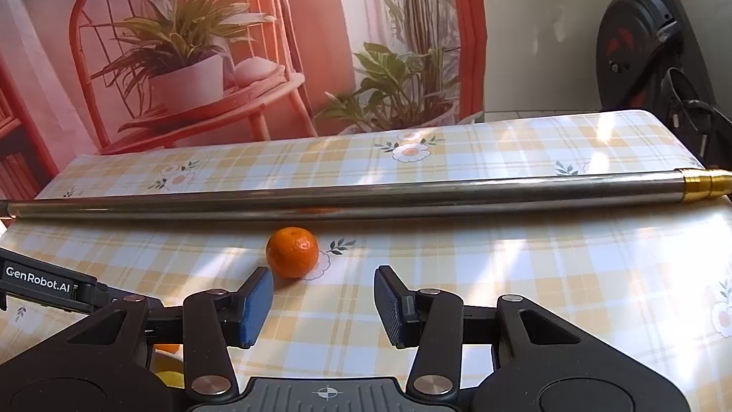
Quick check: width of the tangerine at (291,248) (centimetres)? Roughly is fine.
Approx. 4 centimetres
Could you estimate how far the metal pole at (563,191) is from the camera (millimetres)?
Approx. 248 millimetres
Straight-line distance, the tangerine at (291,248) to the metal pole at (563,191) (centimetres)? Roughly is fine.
Approx. 21 centimetres
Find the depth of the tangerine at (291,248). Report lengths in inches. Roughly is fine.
Approx. 10 inches
